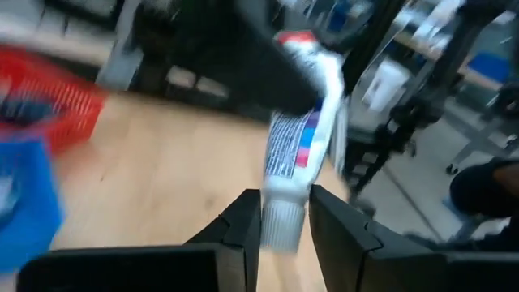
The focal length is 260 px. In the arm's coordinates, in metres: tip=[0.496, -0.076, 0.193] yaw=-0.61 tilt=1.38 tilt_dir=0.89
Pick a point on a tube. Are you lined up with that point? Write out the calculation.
Tube: at (297, 154)
Going straight down, the gripper lands at: (285, 194)
Error right in the image: about -0.002 m
Error up in the image: about 0.006 m
Image right, in the arm's axes = (cos(yaw), sin(yaw)) = (cos(-0.61), sin(-0.61)) = (0.820, -0.573)
Image up, in the arm's axes = (-sin(yaw), cos(yaw)) = (0.573, 0.820)
Move = error right * image right + error up * image up = -0.002 * (0.820, -0.573) + 0.006 * (0.573, 0.820) = (0.002, 0.006) m
New position = tip + move = (0.496, -0.076) + (0.002, 0.006) = (0.498, -0.070) m
Length of the move = sqrt(0.002^2 + 0.006^2) = 0.006 m
Lined up (within 0.02 m)? 0.006 < 0.02, so yes
